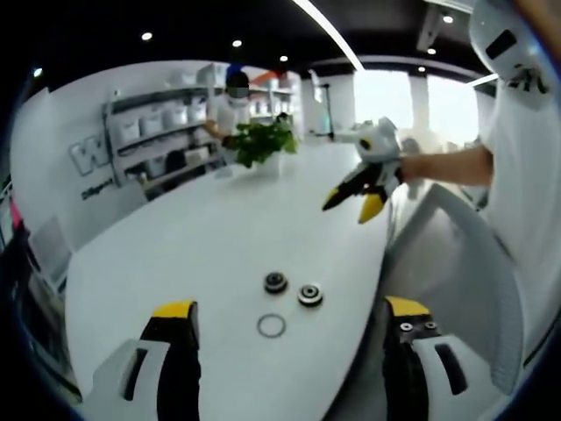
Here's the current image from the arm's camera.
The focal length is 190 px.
### Along the optical axis, what's the offset from point <341, 257> to point <153, 251> in cm? Digits only.
8.5

### Along the optical axis, what's the offset from point <144, 312> to point <173, 285> in cm? Digits only.
7.7

### Along the optical axis, what's the offset from point <223, 336> to point <429, 174> in cm? Digits only.
4.8

### Report the depth value at point <270, 293>. Measure in cm. Digits only.
31.7

### Could you tell me how far apart point <429, 174> and point <153, 251> really are in cm? Digits only.
74.7

